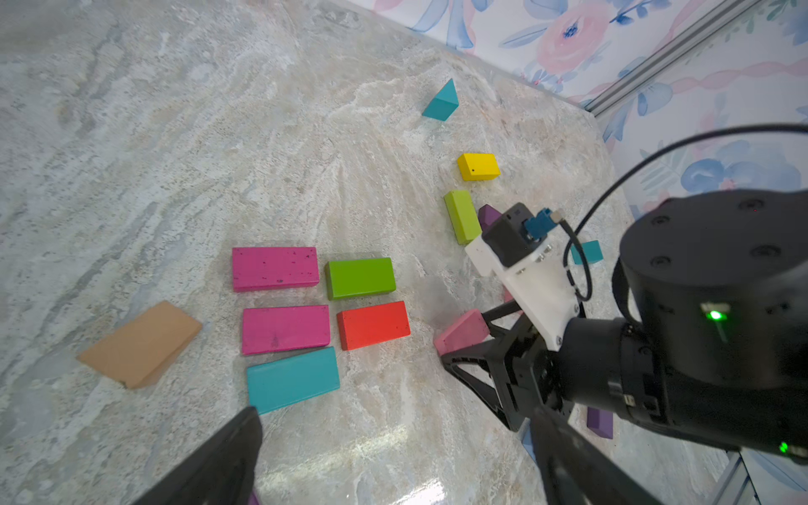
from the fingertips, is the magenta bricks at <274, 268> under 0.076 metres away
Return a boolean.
False
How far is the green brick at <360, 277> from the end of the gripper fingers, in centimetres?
15.7 centimetres.
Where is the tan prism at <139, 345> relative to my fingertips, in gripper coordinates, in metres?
Left by 0.143 metres, down by 0.023 metres, forward by 0.056 metres.
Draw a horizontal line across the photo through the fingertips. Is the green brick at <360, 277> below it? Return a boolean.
False.
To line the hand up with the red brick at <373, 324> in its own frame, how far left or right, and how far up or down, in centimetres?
Left by 2.1 centimetres, down by 6.7 centimetres.
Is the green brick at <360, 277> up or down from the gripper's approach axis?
Down.
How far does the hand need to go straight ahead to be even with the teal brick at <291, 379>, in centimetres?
7.8 centimetres.
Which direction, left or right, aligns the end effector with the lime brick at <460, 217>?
Right.
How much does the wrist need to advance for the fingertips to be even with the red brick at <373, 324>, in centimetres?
12.6 centimetres.
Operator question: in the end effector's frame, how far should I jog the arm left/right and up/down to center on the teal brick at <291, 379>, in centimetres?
Left by 7.4 centimetres, down by 7.3 centimetres.
